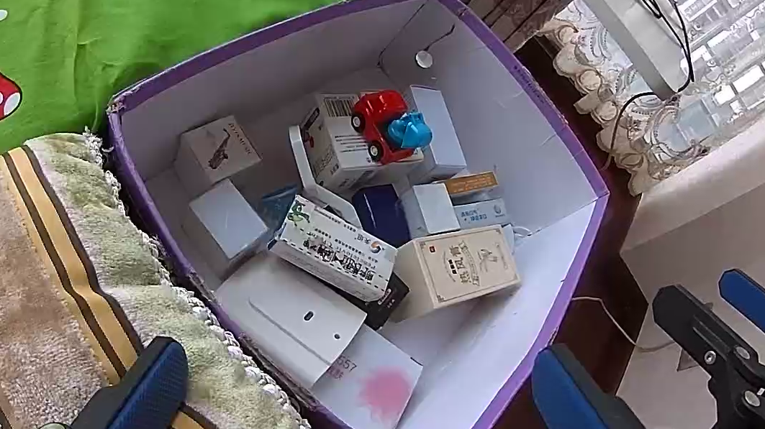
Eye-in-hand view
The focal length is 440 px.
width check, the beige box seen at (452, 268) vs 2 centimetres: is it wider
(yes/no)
Yes.
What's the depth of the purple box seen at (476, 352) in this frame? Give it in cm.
The camera is 30.1 centimetres from the purple box seen at (476, 352).
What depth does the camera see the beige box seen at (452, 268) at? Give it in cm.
About 31.2 centimetres.
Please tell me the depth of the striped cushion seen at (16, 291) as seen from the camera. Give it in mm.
Roughly 86 millimetres from the viewpoint.
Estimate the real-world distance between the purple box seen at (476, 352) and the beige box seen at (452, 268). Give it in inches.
2.5 inches or so.
